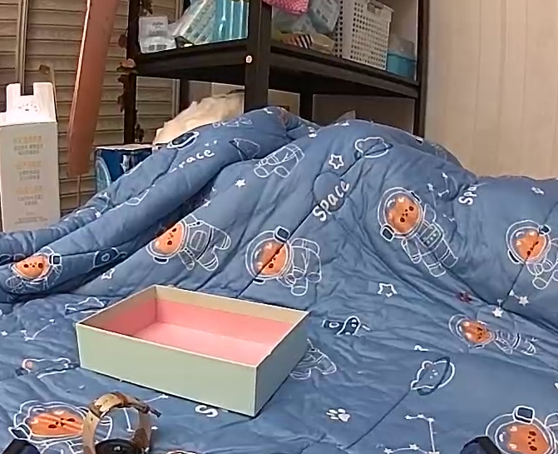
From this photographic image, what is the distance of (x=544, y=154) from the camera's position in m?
1.381

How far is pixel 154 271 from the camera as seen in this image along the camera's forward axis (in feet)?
2.265

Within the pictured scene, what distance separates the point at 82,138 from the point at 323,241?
75.7 centimetres

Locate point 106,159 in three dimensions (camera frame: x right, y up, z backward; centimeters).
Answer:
(-33.0, 13.5, -94.2)

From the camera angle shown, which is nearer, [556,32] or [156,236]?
[156,236]

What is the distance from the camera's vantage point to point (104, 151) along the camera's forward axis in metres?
0.947

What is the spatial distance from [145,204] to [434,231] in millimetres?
413

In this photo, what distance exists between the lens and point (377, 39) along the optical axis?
1428mm

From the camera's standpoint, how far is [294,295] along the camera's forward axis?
0.681 m

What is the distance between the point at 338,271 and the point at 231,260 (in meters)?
0.147

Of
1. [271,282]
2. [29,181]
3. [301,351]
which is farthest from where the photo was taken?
[29,181]

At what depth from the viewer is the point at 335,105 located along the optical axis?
6.083 feet

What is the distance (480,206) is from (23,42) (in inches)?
65.51

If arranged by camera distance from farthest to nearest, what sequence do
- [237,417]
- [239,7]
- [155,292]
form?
[239,7], [155,292], [237,417]

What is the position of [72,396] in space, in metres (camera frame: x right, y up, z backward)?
(-0.188, -0.152, -0.421)

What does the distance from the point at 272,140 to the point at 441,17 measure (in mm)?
993

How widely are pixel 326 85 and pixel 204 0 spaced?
1.634ft

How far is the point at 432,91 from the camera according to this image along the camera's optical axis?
5.289 feet

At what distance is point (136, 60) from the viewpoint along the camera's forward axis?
4.207ft

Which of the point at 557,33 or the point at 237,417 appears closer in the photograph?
the point at 237,417

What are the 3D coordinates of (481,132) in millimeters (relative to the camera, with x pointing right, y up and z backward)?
(636, 311, -1513)

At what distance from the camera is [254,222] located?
70.9 centimetres

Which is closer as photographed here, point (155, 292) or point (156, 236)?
point (155, 292)
